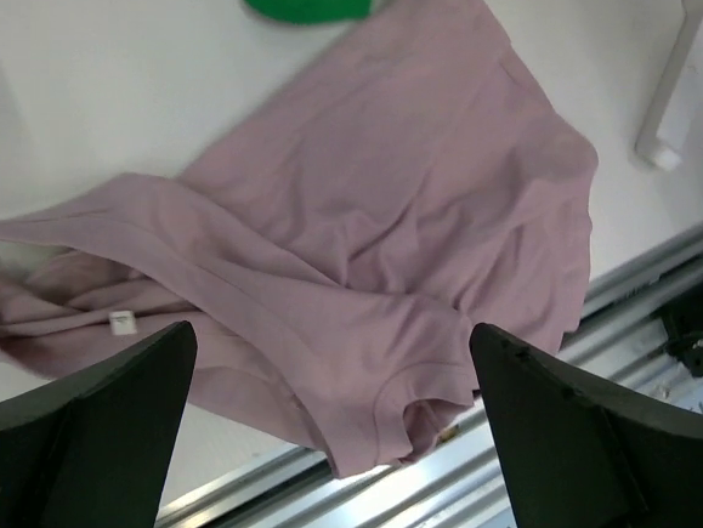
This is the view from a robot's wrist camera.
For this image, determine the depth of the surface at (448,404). 31.8 cm
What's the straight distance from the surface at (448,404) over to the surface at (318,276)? 12.3 cm
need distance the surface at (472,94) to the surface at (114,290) 29.8 cm
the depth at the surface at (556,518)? 9.6 cm
